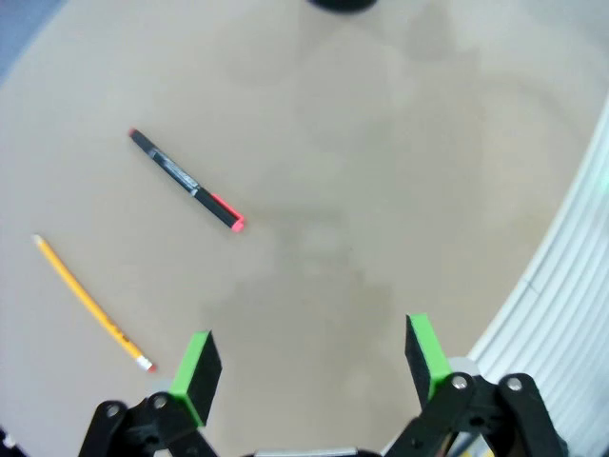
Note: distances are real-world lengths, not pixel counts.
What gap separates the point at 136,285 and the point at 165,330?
0.048 meters

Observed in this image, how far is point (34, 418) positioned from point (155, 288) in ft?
0.828

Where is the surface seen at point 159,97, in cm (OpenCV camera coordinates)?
(-13.4, -12.7, 28.1)

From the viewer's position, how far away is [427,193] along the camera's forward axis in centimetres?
28.6

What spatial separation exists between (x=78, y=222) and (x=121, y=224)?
50mm

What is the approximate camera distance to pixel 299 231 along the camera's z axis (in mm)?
283

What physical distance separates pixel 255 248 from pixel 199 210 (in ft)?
0.188

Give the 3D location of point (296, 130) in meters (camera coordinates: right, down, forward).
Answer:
(-0.007, -0.089, 0.284)

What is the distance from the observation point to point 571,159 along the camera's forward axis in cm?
28.9

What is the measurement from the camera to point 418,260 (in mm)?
285

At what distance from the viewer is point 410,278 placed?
285 millimetres

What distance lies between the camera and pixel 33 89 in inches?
10.94

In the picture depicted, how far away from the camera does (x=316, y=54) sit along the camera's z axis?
284 millimetres

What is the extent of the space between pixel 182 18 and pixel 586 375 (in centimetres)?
78.7

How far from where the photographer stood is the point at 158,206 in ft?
0.921

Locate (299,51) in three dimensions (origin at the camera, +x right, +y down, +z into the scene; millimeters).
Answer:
(-5, -168, 284)

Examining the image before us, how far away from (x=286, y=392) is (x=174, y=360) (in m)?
0.104

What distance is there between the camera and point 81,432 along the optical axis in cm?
27.5
